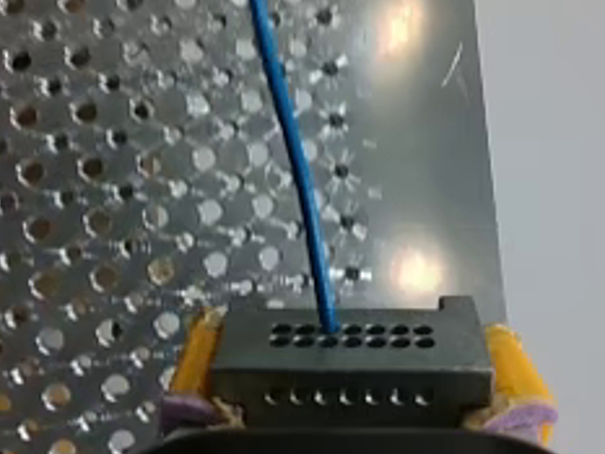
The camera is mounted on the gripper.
How far is the surface at (x=349, y=214) from me, looking through this camera (mm)? Number only.
298

How far is the surface at (x=253, y=125) from me, looking through this camera (mm)? Number only.
293

How far is the surface at (x=66, y=190) from me, looking through this camera (mm)? Number only.
282

How far is the surface at (x=434, y=58) from me, looking through this camera (mm)? Number only.
305

How far is the surface at (x=258, y=201) from me, looking through this camera (mm)? Number only.
294

